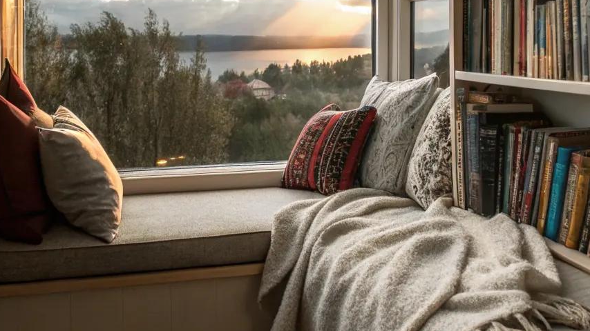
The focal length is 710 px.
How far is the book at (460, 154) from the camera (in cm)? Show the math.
Opposite edges: (460, 86), (460, 207)
Actual size ~ 38.0 cm
Size in the image = 207 - 86 = 121 px
Distance from the camera = focal length * actual size / size in the image = 710 * 38.0 / 121 = 223.0 cm
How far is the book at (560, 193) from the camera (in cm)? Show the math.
Opposite edges: (564, 147), (550, 239)
Actual size ~ 24.1 cm
Size in the image = sqrt((564 - 550)**2 + (239 - 147)**2) = 93 px
Distance from the camera = focal length * actual size / size in the image = 710 * 24.1 / 93 = 184.0 cm
